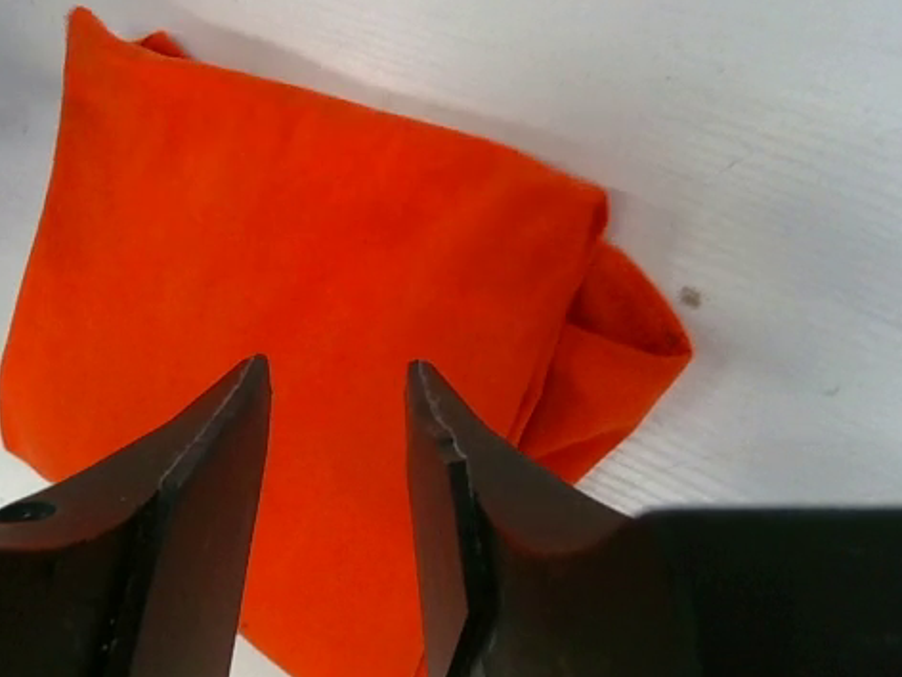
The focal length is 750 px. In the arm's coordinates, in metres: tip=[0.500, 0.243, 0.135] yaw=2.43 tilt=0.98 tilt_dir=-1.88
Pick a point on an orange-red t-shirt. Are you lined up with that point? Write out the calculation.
Orange-red t-shirt: pixel (291, 245)
Spot straight below the gripper: (494, 346)
Gap right in the image ≈ -0.071 m
Gap up in the image ≈ 0.032 m
Image right, in the arm's axes = (cos(yaw), sin(yaw)) = (cos(2.43), sin(2.43)) = (-0.757, 0.653)
Image up, in the arm's axes = (-sin(yaw), cos(yaw)) = (-0.653, -0.757)
Move = gap right × image right + gap up × image up = -0.071 × (-0.757, 0.653) + 0.032 × (-0.653, -0.757) = (0.033, -0.071) m
Target = tip + move = (0.500, 0.243) + (0.033, -0.071) = (0.533, 0.172) m
Distance to move = √(0.033² + (-0.071)²) = 0.078 m
Lined up (within 0.02 m)? 0.078 ≥ 0.02, so no
